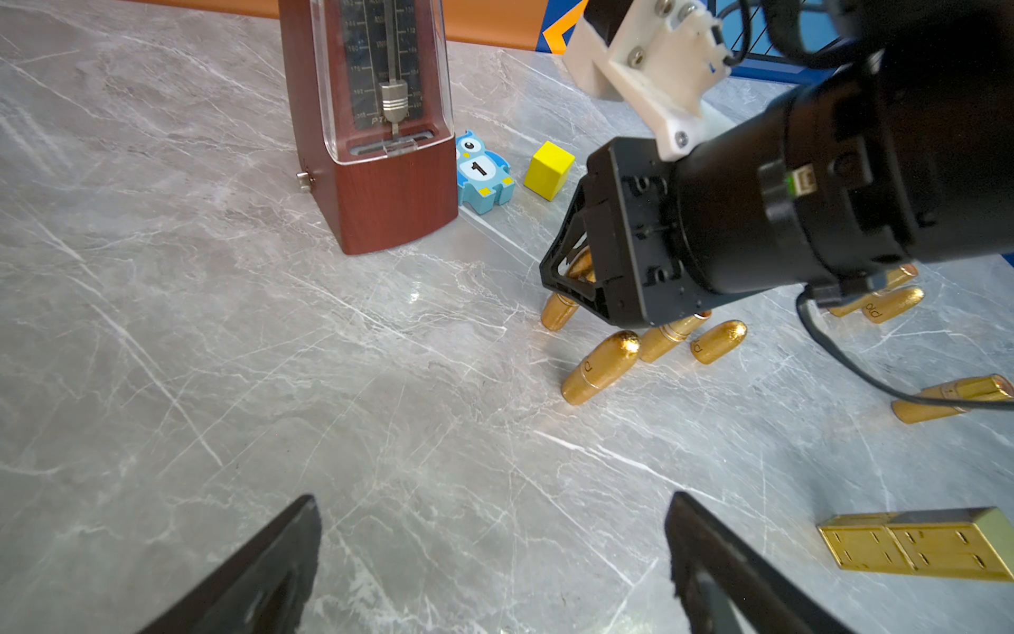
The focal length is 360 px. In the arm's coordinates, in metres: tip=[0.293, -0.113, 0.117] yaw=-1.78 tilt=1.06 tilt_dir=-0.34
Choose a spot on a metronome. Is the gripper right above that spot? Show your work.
Metronome: pixel (395, 203)
Going straight down, the gripper lands at: (450, 532)
Gap right in the picture ≈ -0.053 m
Gap up in the picture ≈ 0.171 m
Picture right, in the arm's axes = (cos(yaw), sin(yaw)) = (cos(-1.78), sin(-1.78)) = (-0.208, -0.978)
Picture up, in the arm's axes = (-sin(yaw), cos(yaw)) = (0.978, -0.208)
Move = gap right × picture right + gap up × picture up = -0.053 × (-0.208, -0.978) + 0.171 × (0.978, -0.208) = (0.178, 0.016) m
Goal = tip + move = (0.293, -0.113) + (0.178, 0.016) = (0.471, -0.097) m
Length of the move = √(0.178² + 0.016²) = 0.179 m
Lined up (within 0.02 m)? 0.179 ≥ 0.02, so no
